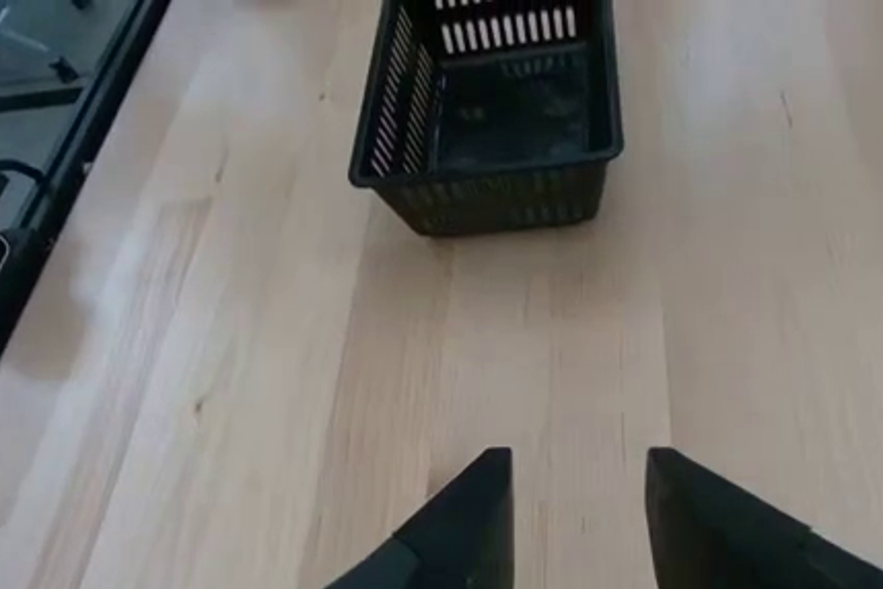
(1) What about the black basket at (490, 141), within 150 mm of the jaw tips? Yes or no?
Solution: No.
